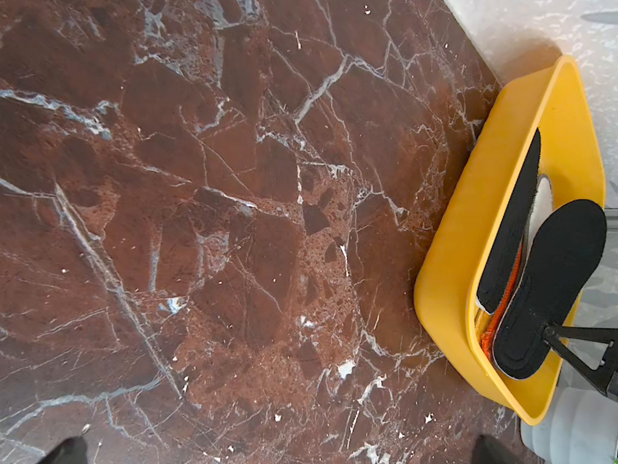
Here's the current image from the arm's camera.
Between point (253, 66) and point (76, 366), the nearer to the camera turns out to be point (76, 366).
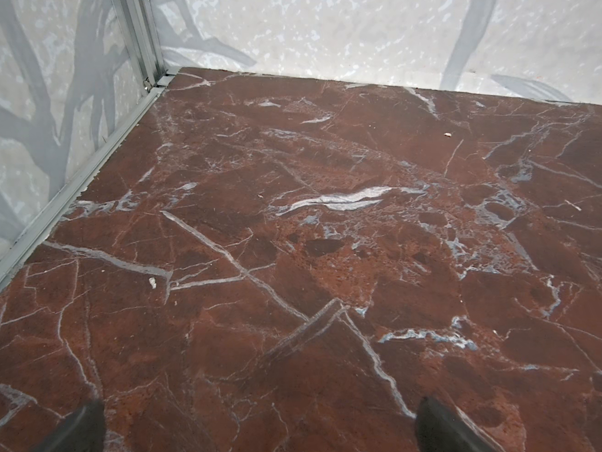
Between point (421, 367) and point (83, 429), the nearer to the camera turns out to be point (83, 429).
